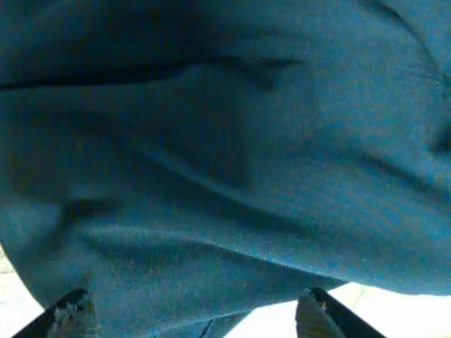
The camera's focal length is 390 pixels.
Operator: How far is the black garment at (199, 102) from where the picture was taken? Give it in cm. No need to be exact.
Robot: 16 centimetres
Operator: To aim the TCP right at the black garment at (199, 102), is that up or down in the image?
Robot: up
